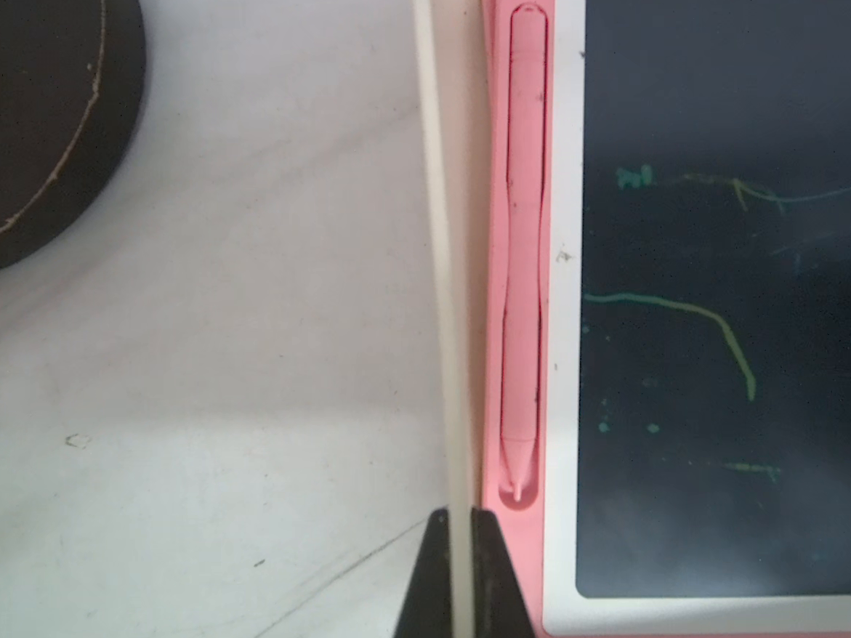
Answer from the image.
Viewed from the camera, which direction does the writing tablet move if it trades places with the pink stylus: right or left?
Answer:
left
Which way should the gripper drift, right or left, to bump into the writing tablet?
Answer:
right
